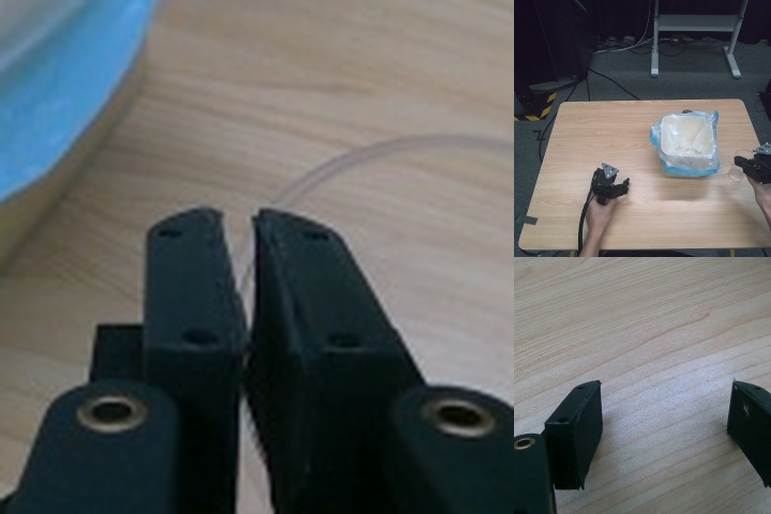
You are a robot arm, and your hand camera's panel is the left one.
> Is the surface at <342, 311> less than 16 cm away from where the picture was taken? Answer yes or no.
yes
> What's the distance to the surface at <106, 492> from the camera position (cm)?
6.1
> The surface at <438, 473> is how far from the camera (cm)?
6.6
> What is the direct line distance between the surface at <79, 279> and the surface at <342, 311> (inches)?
5.7
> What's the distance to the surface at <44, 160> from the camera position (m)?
0.143
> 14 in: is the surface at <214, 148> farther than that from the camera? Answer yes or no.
no
